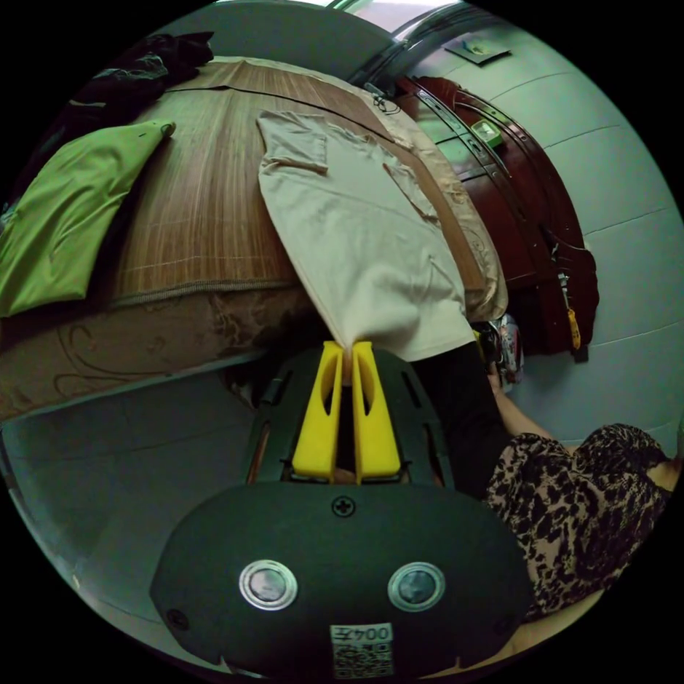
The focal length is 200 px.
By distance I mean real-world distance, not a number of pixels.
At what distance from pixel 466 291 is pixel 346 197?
91.1 cm

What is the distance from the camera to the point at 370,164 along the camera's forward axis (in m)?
0.868

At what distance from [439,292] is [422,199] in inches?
26.53

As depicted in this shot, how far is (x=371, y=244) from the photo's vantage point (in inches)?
27.41

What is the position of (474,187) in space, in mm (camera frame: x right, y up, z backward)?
(1291, 1517, -1407)

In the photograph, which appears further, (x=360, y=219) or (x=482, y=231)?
(x=482, y=231)

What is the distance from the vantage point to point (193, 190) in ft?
1.274

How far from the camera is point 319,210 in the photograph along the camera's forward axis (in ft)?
1.979

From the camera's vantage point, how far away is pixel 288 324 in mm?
584

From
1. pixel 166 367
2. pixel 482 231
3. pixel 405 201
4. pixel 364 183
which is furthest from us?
pixel 482 231

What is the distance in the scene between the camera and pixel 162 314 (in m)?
0.350

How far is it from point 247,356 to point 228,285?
25.2cm

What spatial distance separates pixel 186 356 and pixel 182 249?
0.908ft

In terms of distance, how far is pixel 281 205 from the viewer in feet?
1.734

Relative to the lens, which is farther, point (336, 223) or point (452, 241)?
point (452, 241)

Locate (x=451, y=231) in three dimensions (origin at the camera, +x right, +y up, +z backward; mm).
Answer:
(765, 776, -1199)

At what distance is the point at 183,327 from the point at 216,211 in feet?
1.043

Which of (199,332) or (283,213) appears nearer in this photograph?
(199,332)

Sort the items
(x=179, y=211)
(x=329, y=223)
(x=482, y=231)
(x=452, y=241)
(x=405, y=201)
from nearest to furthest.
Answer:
(x=179, y=211) < (x=329, y=223) < (x=405, y=201) < (x=452, y=241) < (x=482, y=231)

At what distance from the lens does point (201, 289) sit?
1.242ft

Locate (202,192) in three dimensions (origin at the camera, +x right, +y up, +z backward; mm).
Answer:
(-389, 421, -402)

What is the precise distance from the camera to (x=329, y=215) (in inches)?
24.65

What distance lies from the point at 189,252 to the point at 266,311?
0.245m
